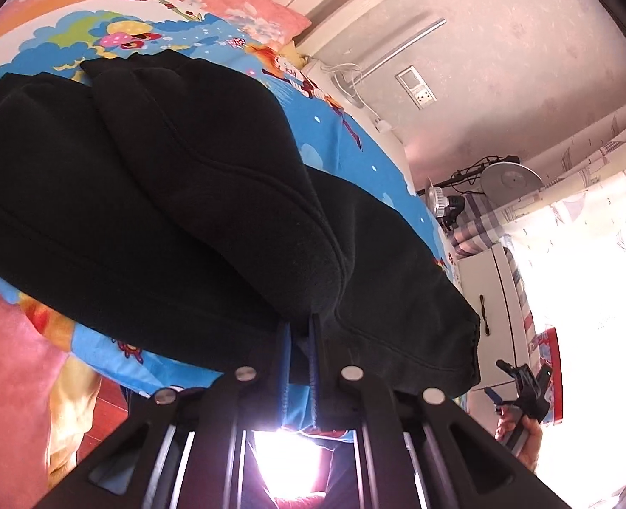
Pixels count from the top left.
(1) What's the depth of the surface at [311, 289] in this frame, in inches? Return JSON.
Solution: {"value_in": 5.2}
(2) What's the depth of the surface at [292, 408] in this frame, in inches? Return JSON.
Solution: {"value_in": 7.3}
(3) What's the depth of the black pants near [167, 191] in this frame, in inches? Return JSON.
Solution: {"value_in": 5.9}
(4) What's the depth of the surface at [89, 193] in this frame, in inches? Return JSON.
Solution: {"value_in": 4.9}
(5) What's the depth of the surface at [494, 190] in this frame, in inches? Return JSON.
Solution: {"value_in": 33.9}
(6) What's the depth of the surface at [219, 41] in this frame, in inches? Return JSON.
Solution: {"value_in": 13.0}
